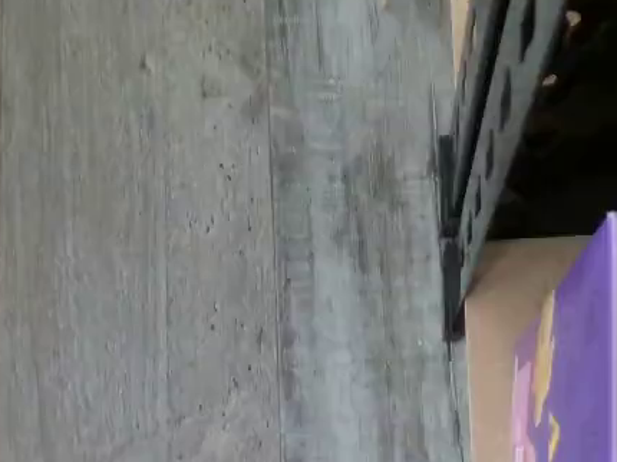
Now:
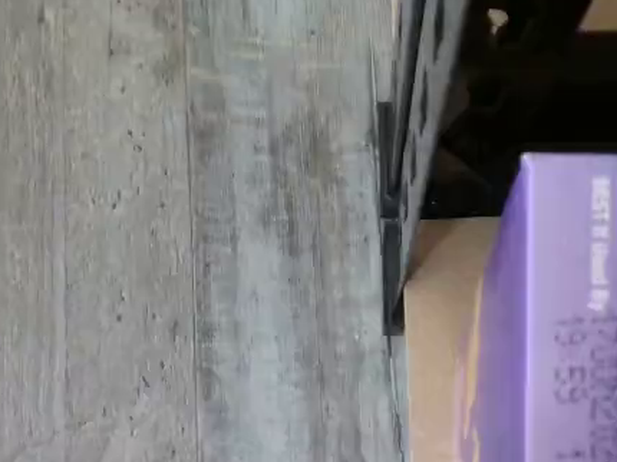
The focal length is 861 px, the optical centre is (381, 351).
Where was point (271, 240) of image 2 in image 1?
[344, 258]
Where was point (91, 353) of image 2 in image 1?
[188, 358]
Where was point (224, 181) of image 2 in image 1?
[303, 206]
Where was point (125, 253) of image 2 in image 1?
[217, 270]
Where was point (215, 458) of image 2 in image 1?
[296, 450]
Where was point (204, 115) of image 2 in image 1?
[285, 149]
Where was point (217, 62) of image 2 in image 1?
[296, 102]
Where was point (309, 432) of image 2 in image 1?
[378, 428]
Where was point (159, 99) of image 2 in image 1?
[246, 135]
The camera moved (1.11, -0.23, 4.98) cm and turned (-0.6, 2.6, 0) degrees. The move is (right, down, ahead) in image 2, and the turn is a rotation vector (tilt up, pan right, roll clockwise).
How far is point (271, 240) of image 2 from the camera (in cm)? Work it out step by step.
In image 1: (344, 258)
Lens distortion: small
Corrected for the turn = (344, 258) rotated by (0.6, -2.6, 0) degrees = (305, 249)
Disparity in x = 305 - 271 = 34 px
Pixels from centre = 305 - 381 = -76 px
Depth = (focal length * move right - pixels from centre * move ahead) / disparity = (861 * 1.11 - (-76) * 4.98) / 34 = (955.71 - (-378.48)) / 34 = 1334.19 / 34 = 39.2 cm
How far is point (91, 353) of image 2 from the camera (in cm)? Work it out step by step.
In image 1: (188, 358)
Lens distortion: small
Corrected for the turn = (188, 358) rotated by (0.6, -2.6, 0) degrees = (147, 349)
Disparity in x = 147 - 91 = 56 px
Pixels from centre = 147 - 381 = -234 px
Depth = (focal length * move right - pixels from centre * move ahead) / disparity = (861 * 1.11 - (-234) * 4.98) / 56 = (955.71 - (-1165.32)) / 56 = 2121.03 / 56 = 37.9 cm
